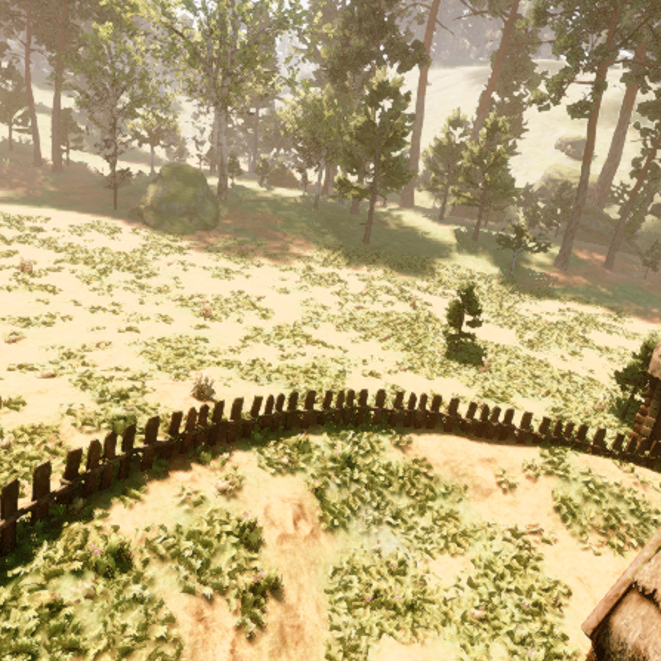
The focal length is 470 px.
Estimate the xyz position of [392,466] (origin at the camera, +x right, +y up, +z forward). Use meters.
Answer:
(1.96, -4.08, 14.96)

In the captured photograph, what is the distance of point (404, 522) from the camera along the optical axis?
1379 cm

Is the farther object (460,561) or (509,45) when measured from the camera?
(509,45)

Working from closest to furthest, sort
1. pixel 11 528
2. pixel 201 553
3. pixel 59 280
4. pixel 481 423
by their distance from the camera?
1. pixel 11 528
2. pixel 201 553
3. pixel 481 423
4. pixel 59 280

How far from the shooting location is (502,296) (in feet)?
112

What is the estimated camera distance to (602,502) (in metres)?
14.5

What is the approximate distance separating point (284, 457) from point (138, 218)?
32425mm

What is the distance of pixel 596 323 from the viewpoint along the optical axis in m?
29.3

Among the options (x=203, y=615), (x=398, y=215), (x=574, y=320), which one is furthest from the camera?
(x=398, y=215)

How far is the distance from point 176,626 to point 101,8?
166 ft

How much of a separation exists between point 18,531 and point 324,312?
1816 centimetres

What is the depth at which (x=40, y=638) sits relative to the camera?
7.85 metres

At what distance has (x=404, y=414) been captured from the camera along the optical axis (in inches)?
664

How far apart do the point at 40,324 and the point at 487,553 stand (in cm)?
1762

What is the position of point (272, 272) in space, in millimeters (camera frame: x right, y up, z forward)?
(-3786, 4037, 31970)

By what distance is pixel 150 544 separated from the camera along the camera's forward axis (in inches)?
389

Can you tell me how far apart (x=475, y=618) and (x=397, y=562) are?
2.12 m

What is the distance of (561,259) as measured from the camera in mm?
40088

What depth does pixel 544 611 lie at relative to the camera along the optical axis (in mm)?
11751

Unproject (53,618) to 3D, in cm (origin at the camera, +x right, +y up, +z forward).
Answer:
(-423, -438, 820)

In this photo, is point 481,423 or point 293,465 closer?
point 293,465

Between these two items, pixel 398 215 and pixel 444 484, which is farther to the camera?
pixel 398 215

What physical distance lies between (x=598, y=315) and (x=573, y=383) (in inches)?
507
